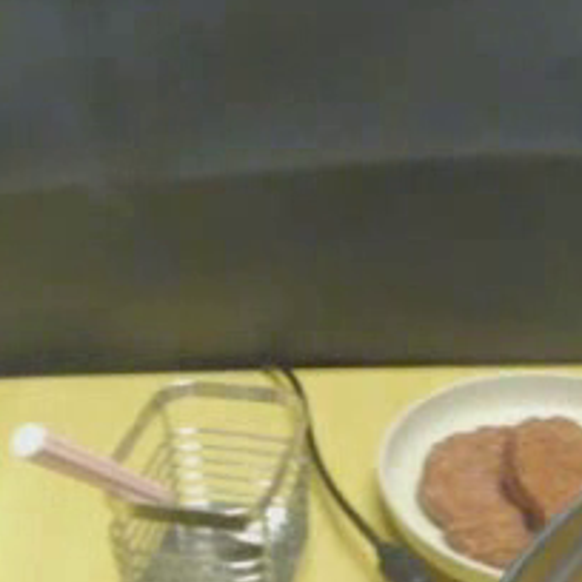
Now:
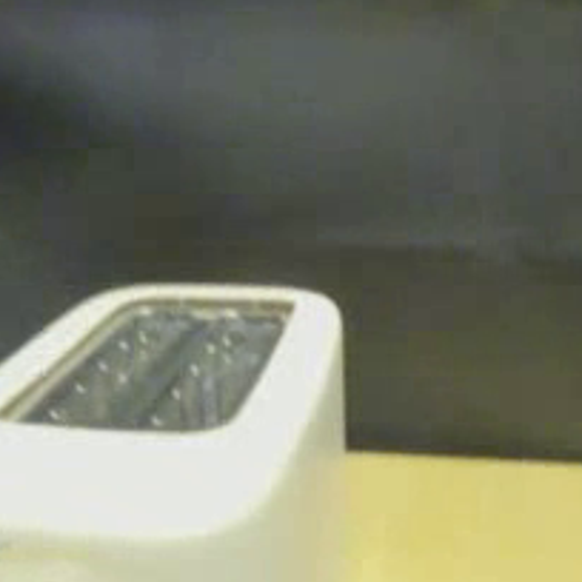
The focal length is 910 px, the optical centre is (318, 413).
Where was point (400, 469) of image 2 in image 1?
[63, 399]
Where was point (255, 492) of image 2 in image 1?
out of view
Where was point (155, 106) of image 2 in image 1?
out of view
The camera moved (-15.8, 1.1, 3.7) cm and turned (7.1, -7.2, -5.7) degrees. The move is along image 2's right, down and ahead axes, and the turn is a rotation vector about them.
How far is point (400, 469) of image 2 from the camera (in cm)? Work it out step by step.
In image 1: (63, 399)
Lens distortion: too large to triangulate
Depth by eye ≈ 60.8 cm
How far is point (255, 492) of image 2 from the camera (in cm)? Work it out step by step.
In image 1: out of view, so can't triangulate
Depth by eye ≈ 26.6 cm
